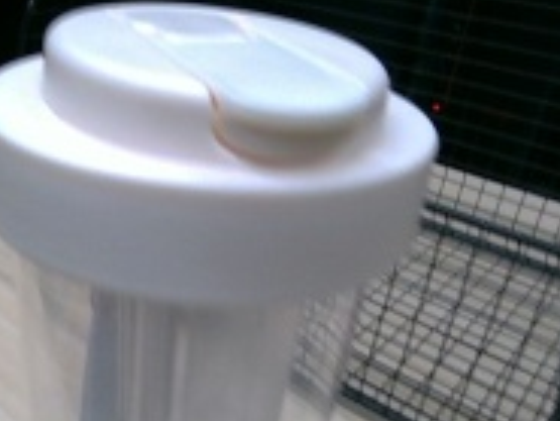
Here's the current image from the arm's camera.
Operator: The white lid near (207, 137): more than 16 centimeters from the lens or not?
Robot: Nope
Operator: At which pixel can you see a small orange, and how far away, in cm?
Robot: I can't spot any small orange.
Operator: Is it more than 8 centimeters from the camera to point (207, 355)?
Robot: Yep
